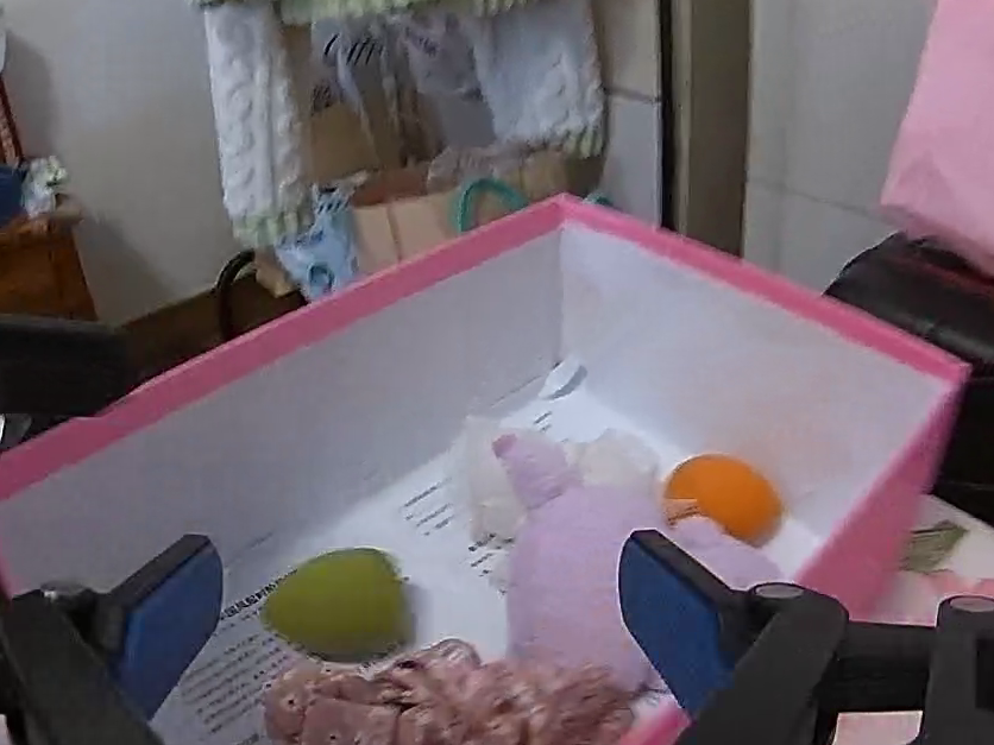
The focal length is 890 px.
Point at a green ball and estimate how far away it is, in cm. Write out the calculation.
Pixel: (339, 606)
Edge pixels: (260, 617), (410, 598)
Apparent size = sqrt((410 - 260)**2 + (617 - 598)**2) = 151 px
Physical size ~ 6.0 cm
Depth = focal length * physical size / apparent size = 890 * 6.0 / 151 = 35.4 cm
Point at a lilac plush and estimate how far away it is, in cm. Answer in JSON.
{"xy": [568, 570], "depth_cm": 29.6}
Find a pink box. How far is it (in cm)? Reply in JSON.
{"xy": [889, 351], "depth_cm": 29.6}
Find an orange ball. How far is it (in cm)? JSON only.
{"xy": [723, 496], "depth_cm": 34.6}
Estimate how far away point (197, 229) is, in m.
1.717
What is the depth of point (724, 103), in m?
1.203
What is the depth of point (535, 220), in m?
0.404
